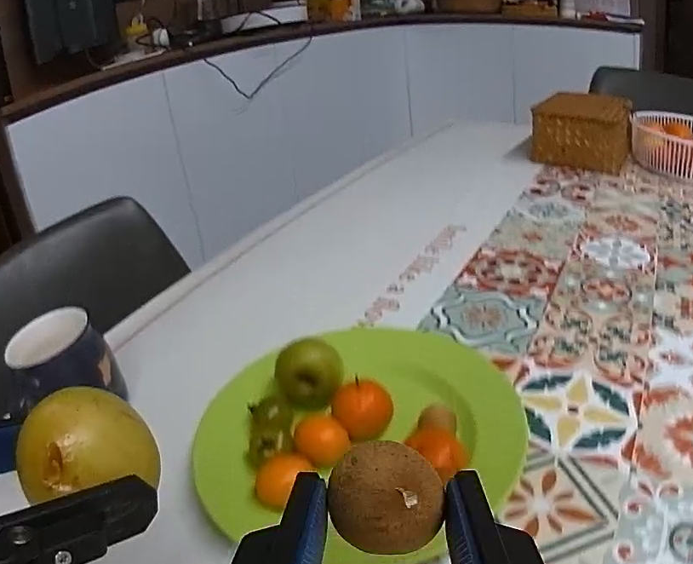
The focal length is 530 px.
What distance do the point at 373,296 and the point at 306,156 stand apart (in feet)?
3.671

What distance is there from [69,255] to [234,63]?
0.868 metres

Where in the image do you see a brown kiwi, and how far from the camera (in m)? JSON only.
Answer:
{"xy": [385, 497], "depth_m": 0.109}

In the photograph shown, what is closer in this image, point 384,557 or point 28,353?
point 384,557

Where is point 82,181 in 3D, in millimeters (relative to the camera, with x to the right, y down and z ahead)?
(-542, -217, 971)

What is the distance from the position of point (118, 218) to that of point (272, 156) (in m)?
0.867

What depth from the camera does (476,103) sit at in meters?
1.930

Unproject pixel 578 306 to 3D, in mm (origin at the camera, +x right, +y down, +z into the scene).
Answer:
(217, 19, 460)

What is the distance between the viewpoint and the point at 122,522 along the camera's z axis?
0.124 metres

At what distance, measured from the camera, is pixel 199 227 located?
1263 mm

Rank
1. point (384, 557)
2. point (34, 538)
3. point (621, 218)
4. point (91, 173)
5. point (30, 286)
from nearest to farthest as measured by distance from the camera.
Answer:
point (34, 538)
point (384, 557)
point (30, 286)
point (621, 218)
point (91, 173)

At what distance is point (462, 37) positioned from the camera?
1.834 m

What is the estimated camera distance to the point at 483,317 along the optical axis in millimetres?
462

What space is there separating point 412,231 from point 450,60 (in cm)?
152.7

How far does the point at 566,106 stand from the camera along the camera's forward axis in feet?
2.760

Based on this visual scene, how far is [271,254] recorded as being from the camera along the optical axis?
0.635 meters

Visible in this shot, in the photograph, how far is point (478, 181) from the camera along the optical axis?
2.588 feet

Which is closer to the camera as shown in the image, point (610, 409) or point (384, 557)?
point (384, 557)
